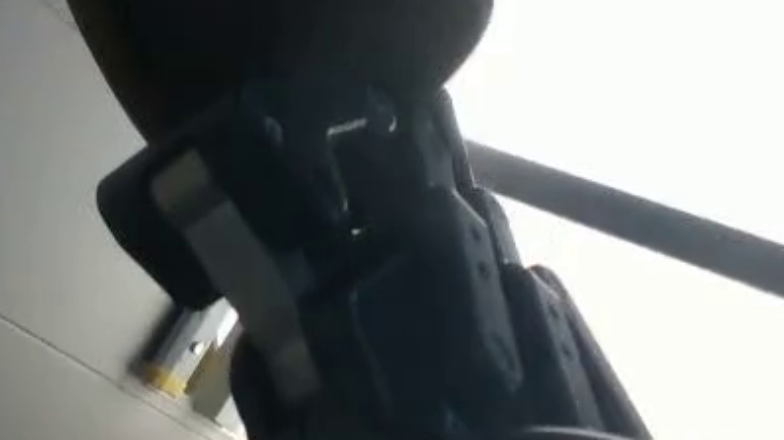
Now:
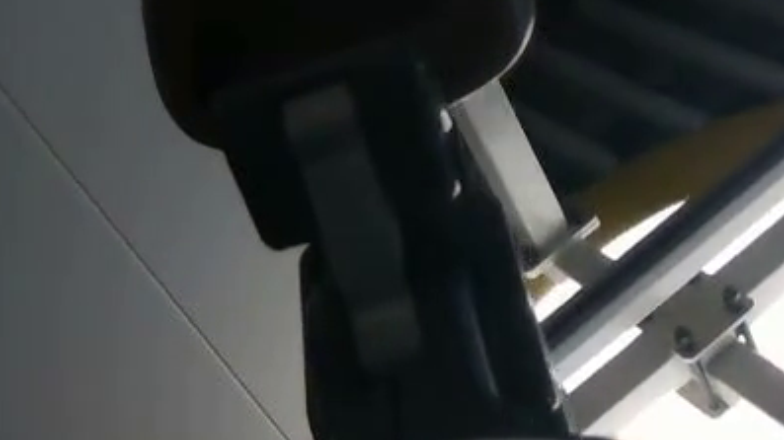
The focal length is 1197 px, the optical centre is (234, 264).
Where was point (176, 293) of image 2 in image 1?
out of view
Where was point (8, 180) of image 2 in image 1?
out of view
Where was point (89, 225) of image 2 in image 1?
out of view
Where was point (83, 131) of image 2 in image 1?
out of view
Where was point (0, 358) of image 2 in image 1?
out of view
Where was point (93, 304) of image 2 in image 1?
out of view
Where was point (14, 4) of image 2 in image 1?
out of view
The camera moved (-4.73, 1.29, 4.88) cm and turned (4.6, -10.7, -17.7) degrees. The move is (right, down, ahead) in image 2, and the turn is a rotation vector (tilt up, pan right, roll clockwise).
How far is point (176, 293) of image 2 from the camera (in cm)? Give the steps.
Match in image 1: out of view, so can't triangulate
Depth ≈ 168.0 cm
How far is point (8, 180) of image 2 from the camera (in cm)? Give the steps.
Match in image 1: out of view, so can't triangulate
Depth ≈ 143.0 cm
